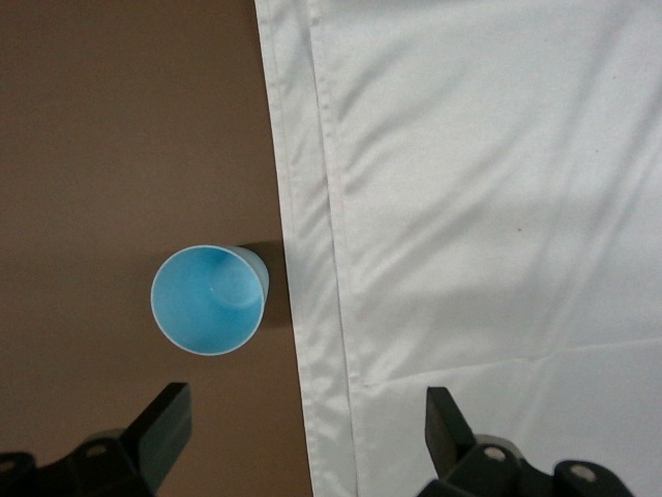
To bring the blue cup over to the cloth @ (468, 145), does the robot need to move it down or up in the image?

up

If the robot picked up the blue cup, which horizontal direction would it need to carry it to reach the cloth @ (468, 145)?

right

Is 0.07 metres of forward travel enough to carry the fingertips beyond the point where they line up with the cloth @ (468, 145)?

no

